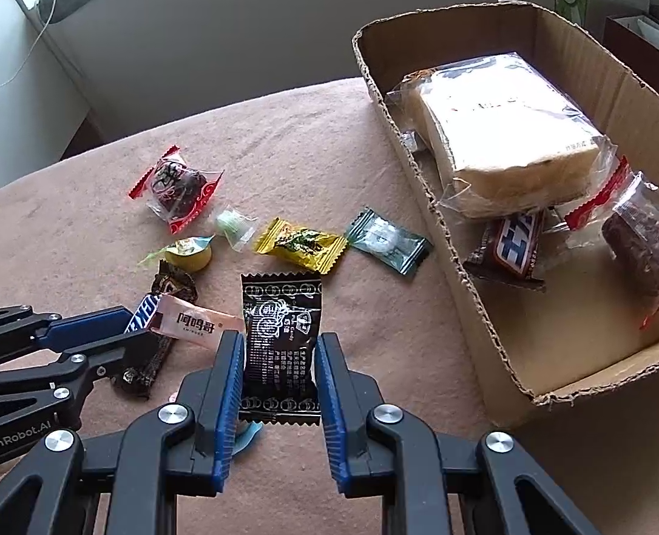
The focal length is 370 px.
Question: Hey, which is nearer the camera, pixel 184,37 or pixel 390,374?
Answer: pixel 390,374

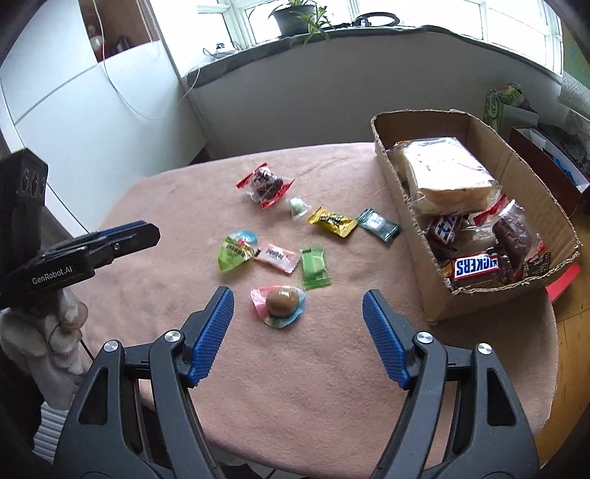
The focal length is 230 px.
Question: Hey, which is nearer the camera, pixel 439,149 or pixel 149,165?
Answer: pixel 439,149

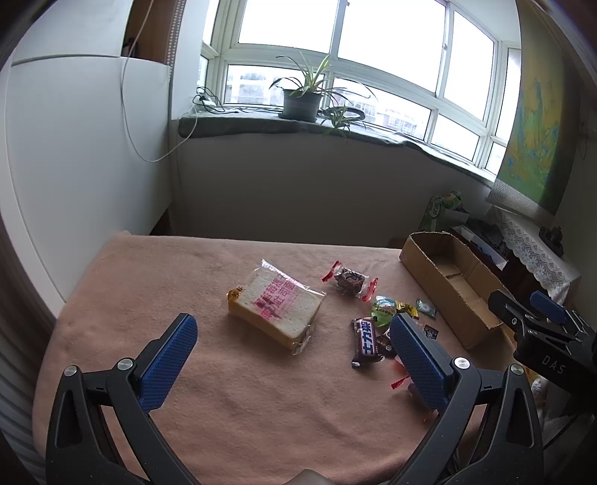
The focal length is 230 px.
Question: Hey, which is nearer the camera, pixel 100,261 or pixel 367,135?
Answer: pixel 100,261

